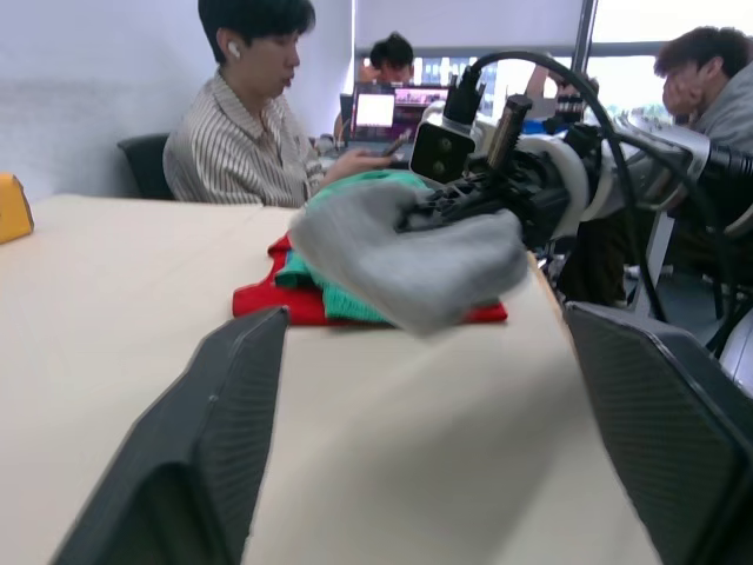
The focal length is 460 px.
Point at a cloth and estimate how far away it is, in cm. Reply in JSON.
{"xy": [425, 279], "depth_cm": 18.6}
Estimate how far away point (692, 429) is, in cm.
6.3
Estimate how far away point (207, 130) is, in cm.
86.0
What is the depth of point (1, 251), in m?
0.54
